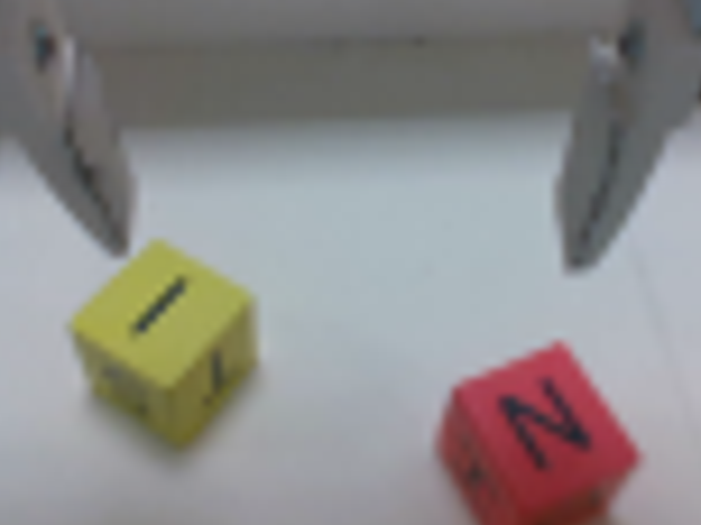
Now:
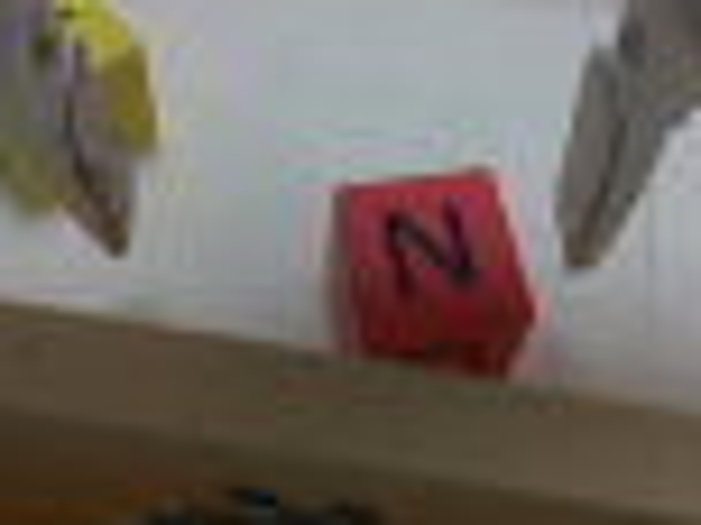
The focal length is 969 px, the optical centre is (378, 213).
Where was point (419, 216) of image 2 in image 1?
[527, 396]
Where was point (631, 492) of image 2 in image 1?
out of view
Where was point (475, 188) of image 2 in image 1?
[560, 361]
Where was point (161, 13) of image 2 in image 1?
[216, 243]
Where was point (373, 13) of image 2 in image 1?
[393, 203]
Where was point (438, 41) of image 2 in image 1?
[453, 217]
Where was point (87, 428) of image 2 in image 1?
out of view
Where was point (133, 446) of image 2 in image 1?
out of view
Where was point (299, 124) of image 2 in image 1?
[366, 318]
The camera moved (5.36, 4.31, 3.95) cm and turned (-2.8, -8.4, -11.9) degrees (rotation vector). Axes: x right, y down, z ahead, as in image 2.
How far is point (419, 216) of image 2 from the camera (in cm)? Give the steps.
Same point in image 1: (527, 396)
Lens distortion: small
Corrected for the turn = (527, 396) rotated by (2.8, 8.4, 11.9) degrees = (636, 395)
Parallax in x = 636 - 419 = 217 px
Pixels from centre = 636 - 378 = 258 px
Depth = (focal length · move right - pixels from centre · move ahead) / parallax = (969 · 5.36 - 258 · 3.95) / 217 = (5193.84 - 1019.1) / 217 = 4174.74 / 217 = 19.2 cm
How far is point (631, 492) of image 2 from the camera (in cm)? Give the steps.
Same point in image 1: out of view, so can't triangulate
Estimated depth ≈ 13.3 cm
